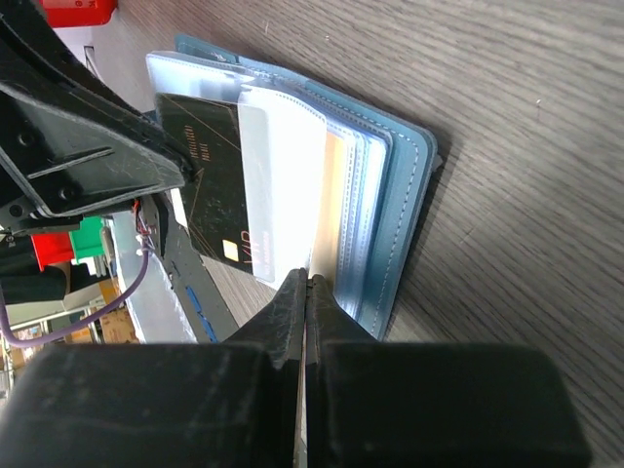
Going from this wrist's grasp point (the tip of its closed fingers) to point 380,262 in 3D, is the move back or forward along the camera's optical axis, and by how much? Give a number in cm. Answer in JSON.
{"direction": "back", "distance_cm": 2.3}

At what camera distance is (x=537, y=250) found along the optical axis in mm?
87

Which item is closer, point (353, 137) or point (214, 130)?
point (353, 137)

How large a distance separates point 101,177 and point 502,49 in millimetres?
176

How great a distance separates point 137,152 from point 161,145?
0.034 ft

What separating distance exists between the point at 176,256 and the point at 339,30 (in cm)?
30.2

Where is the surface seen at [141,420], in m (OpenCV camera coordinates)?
(-0.014, 0.015, 0.030)

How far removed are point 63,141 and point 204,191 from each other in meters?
0.069

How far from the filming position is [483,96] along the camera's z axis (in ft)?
0.296

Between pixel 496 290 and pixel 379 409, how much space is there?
0.079 m

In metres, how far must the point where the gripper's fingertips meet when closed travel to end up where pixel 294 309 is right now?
0.048

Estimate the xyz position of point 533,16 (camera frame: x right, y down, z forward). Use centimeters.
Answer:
(4.5, -4.5, 7.8)

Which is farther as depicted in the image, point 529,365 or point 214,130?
point 214,130

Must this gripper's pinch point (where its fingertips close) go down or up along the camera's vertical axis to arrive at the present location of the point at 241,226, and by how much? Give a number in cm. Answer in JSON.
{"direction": "up", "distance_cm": 2.1}

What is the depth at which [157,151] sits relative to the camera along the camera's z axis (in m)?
0.166

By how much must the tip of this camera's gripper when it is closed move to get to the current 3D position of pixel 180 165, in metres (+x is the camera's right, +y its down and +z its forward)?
(-0.056, -0.048, 0.020)

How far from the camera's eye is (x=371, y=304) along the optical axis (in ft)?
0.447

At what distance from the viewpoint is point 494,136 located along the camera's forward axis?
9.0cm

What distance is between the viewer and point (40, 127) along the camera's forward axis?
0.173 meters

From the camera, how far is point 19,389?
32 mm

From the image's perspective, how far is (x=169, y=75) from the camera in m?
0.171

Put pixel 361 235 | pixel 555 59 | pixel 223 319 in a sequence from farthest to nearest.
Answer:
pixel 223 319, pixel 361 235, pixel 555 59

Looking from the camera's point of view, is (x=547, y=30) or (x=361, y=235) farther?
(x=361, y=235)

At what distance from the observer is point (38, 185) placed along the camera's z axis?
181 millimetres

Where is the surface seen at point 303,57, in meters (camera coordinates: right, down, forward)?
(-0.004, -0.067, 0.144)

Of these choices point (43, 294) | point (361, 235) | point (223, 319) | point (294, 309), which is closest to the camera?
point (294, 309)

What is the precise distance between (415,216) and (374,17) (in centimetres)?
6.0
